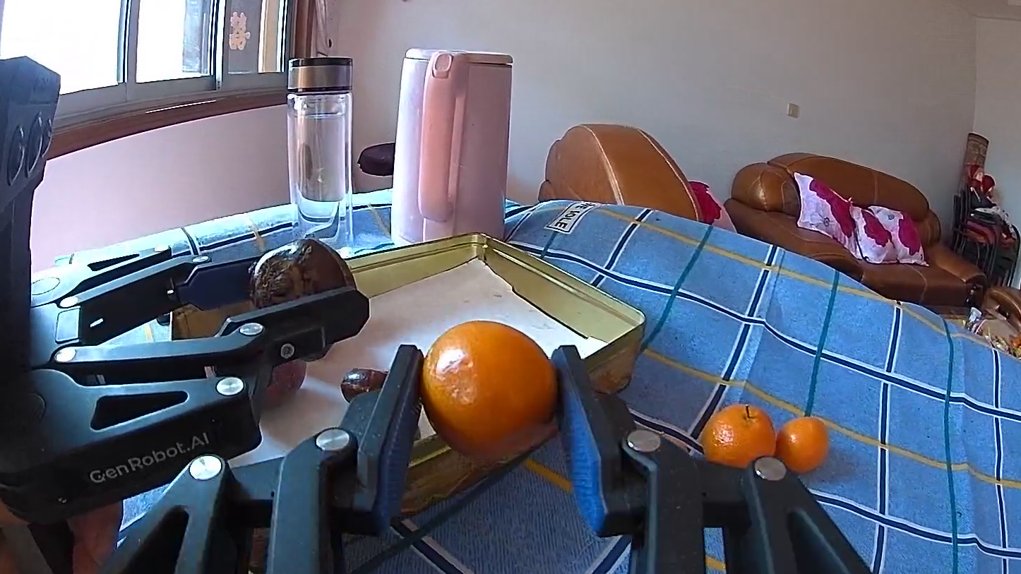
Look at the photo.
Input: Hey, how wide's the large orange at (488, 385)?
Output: ~0.032 m.
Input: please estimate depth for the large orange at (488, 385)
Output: ~0.094 m.
